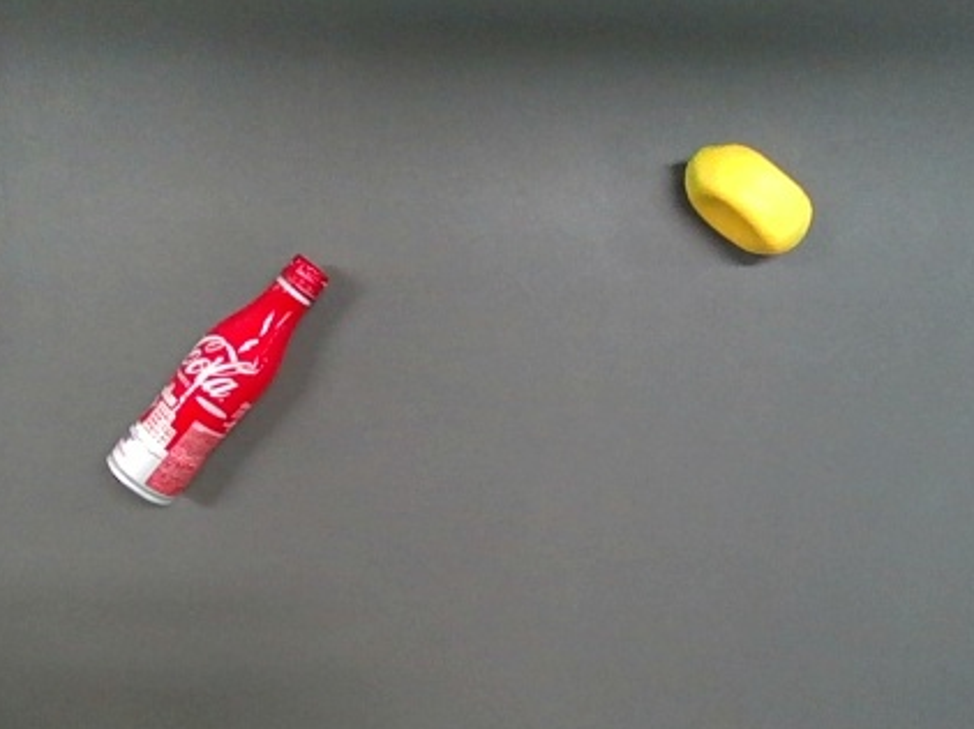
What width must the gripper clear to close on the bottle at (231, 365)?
5.1cm
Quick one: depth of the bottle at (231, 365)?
55.9cm
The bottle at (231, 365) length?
18.4cm
